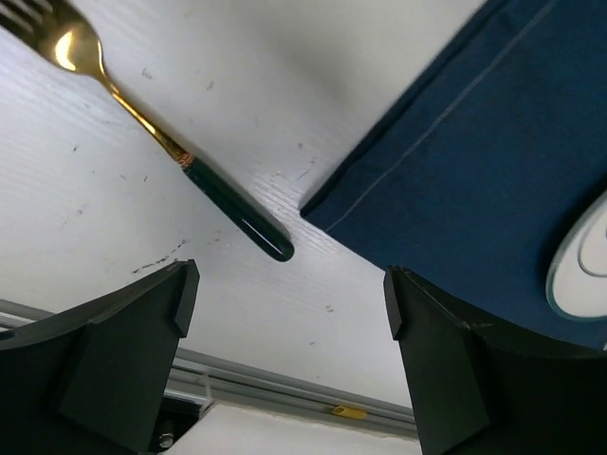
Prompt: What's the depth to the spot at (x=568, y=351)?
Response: 2.5 in

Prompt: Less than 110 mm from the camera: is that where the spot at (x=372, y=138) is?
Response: no

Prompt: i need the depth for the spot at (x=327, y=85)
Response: 6.8 in

